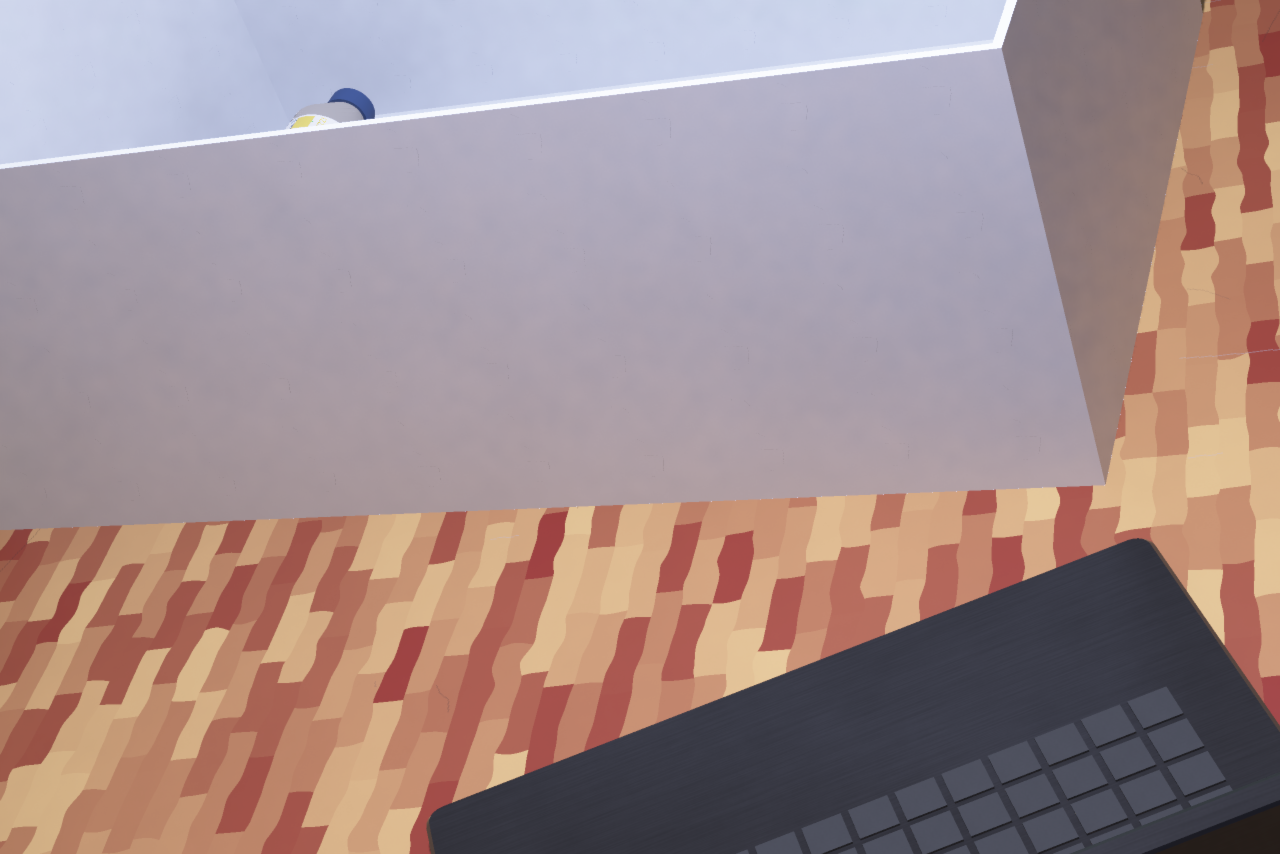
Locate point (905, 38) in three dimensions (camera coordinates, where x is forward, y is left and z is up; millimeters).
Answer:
(1336, -155, 227)

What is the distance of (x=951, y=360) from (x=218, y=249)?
0.340m

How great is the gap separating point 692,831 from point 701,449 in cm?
21.7

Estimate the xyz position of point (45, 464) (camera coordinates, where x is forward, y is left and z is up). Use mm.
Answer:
(1186, 309, -19)

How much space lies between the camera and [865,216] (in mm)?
934

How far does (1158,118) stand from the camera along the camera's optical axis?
1142 mm

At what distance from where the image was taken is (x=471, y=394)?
106.4 centimetres

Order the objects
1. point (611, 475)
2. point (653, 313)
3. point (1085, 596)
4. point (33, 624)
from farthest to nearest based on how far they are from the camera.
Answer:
point (33, 624) > point (611, 475) > point (653, 313) > point (1085, 596)

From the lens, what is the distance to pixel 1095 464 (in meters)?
0.984

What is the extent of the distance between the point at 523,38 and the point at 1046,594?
0.621 m

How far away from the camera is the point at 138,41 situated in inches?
53.68

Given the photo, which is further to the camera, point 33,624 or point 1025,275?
point 33,624

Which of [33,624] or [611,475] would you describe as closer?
[611,475]

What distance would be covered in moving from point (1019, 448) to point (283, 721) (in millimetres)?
351

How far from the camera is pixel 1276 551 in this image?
0.926 m

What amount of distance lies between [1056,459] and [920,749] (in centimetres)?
16.9

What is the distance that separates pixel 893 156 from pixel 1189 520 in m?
0.201

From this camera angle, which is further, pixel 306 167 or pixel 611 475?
pixel 611 475

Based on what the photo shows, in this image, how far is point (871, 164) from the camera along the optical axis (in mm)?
916

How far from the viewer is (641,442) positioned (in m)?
1.053

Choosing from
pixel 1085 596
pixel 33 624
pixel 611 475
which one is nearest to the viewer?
pixel 1085 596

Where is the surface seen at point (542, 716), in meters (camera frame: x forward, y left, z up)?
(0.982, 0.042, -0.125)

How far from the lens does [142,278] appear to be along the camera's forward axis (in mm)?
1077
